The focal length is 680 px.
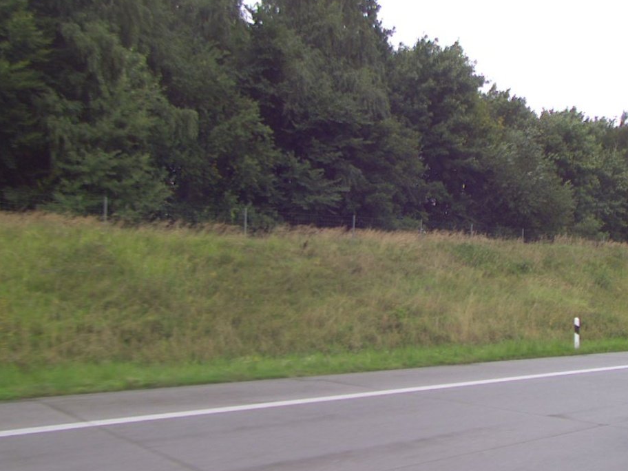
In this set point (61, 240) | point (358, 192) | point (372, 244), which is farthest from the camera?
point (358, 192)

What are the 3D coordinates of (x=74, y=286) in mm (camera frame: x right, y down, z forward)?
(-6027, 1286, 17936)

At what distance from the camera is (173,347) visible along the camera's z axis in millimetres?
14436

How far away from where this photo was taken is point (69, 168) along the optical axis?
28.4 m

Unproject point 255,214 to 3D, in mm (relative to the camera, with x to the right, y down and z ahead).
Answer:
(-2703, -925, 32785)

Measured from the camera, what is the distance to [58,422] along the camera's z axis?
27.4 feet

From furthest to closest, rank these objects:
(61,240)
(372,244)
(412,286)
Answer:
1. (372,244)
2. (412,286)
3. (61,240)

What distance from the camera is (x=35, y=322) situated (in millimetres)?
15320

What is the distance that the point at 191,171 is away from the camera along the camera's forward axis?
3220 centimetres

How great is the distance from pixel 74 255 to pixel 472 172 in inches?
1388

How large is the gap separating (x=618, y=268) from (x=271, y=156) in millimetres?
20370

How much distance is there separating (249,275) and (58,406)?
11722mm

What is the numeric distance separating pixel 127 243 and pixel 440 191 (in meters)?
30.6

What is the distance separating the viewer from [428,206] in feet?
187

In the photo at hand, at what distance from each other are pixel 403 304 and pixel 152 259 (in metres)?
8.04

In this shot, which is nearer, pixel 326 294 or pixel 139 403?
pixel 139 403

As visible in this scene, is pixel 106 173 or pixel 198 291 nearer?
pixel 198 291

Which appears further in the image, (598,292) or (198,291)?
(598,292)

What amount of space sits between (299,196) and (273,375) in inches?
874

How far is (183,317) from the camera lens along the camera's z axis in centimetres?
1740

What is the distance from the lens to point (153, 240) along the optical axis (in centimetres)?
2208

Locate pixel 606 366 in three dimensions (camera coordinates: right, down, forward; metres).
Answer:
(6.72, 2.86, 14.96)

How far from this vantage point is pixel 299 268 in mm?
23003
